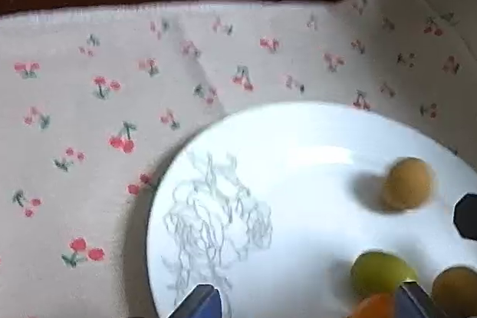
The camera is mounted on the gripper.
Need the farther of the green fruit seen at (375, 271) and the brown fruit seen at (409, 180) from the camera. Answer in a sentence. My answer is the brown fruit.
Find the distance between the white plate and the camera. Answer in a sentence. It's 10.5 inches away.
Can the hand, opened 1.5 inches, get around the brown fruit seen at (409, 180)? Yes.
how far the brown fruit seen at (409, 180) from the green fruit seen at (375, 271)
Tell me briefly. Best guess: 2.4 inches.
